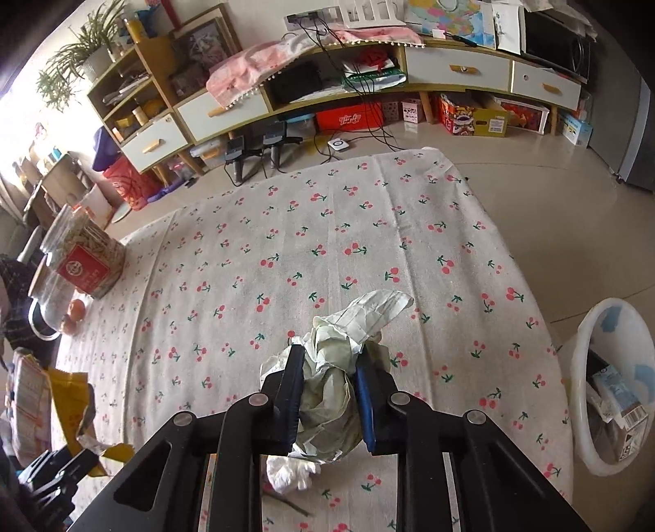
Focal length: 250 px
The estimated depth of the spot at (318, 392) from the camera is 99 mm.
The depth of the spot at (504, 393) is 133 mm.
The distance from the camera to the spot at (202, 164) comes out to 1034 mm.
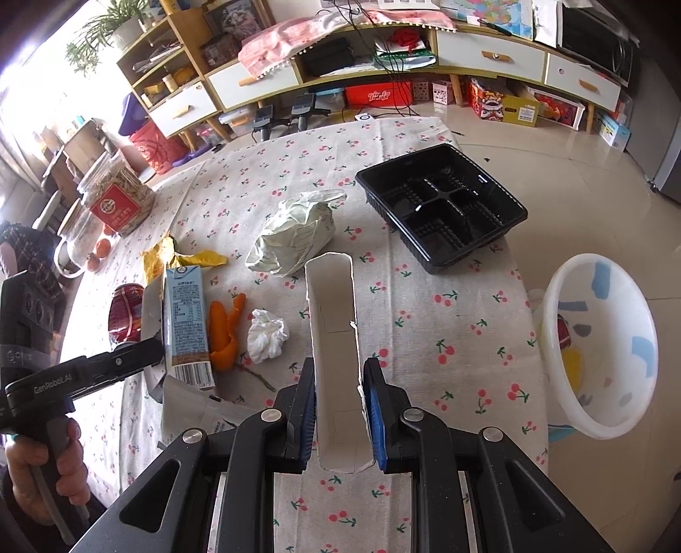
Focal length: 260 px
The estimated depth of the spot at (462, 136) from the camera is 730 mm.
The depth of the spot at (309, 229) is 199 mm.
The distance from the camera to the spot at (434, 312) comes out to 186 mm.
